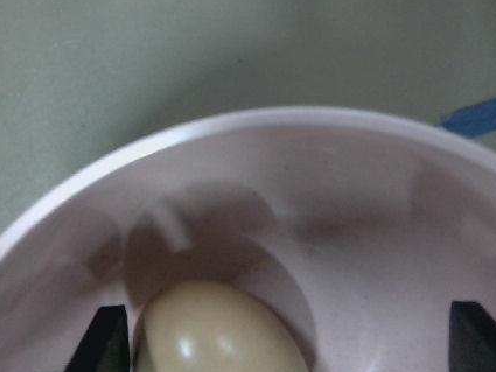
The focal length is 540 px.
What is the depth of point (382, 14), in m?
0.163
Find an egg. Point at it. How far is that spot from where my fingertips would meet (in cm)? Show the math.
Where the fingertips would meet: pixel (284, 319), depth ≈ 16.0 cm
Egg: pixel (223, 344), depth ≈ 13.9 cm
Forward = object depth − fingertip depth = 13.9 − 16.0 = -2.1 cm
Right of the fingertips ≈ -1.7 cm
Down from the fingertips ≈ -0.1 cm
Distance = √(forward² + right² + down²) = √((-2.1)² + (-1.7)² + (-0.1)²) = 2.7 cm
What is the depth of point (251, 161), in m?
0.158
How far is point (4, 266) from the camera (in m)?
0.160
